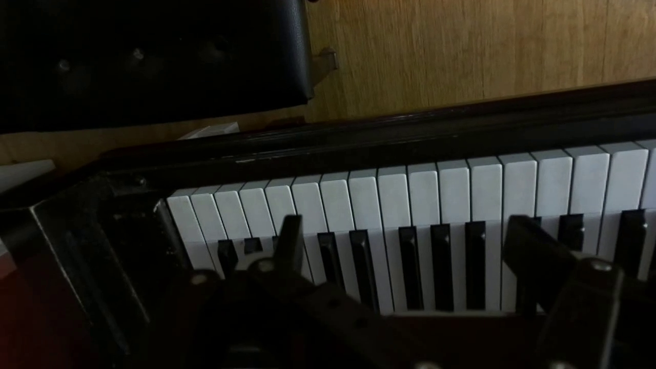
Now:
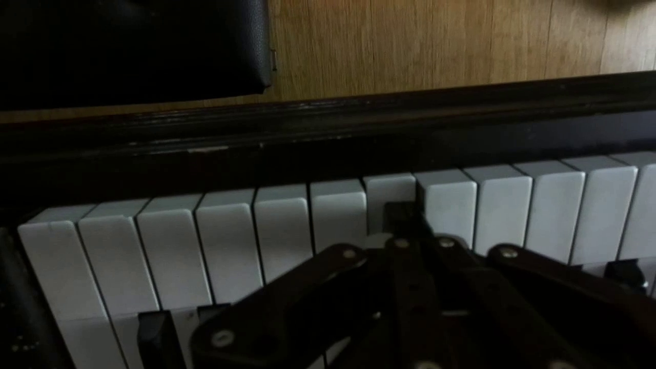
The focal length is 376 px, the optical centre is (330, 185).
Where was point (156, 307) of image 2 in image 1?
[225, 238]
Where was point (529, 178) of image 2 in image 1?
[404, 175]
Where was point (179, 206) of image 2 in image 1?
[232, 189]
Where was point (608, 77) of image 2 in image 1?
[498, 103]
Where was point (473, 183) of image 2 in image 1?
[374, 178]
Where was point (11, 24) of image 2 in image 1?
[150, 71]
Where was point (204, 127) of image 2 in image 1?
[246, 148]
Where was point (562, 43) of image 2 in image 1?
[624, 17]
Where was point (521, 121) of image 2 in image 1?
[408, 142]
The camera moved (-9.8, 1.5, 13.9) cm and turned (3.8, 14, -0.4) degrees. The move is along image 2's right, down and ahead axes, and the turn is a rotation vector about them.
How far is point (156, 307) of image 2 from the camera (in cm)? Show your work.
Match in image 1: (225, 238)
Lens distortion: small
Without the rotation = (225, 238) rotated by (-3.8, -14, 0.4) degrees = (114, 270)
Shift in x = 114 - 156 = -42 px
Pixels from centre = 114 - 330 = -216 px
Depth = (focal length × move right - pixels from centre × move ahead) / shift = (376 × (-9.8) - (-216) × 13.9) / (-42) = (-3684.8 - (-3002.4)) / (-42) = -682.4 / (-42) = 16.2 cm
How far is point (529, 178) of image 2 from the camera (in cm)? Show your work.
Match in image 1: (404, 175)
Lens distortion: small
Without the rotation = (404, 175) rotated by (-3.8, -14, 0.4) degrees = (311, 200)
Shift in x = 311 - 529 = -218 px
Pixels from centre = 311 - 330 = -19 px
Depth = (focal length × move right - pixels from centre × move ahead) / shift = (376 × (-9.8) - (-19) × 13.9) / (-218) = (-3684.8 - (-264.1)) / (-218) = -3420.7 / (-218) = 15.7 cm
